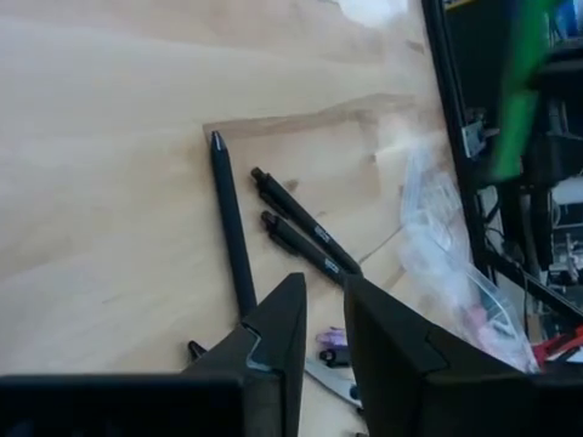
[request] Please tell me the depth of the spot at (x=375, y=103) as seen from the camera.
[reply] 0.410 m
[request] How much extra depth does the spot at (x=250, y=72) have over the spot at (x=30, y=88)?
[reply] 0.107 m
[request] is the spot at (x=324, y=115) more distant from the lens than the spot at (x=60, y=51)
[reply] yes
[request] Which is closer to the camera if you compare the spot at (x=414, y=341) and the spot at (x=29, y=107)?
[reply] the spot at (x=414, y=341)
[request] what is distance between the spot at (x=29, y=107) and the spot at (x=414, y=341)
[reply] 0.156 m
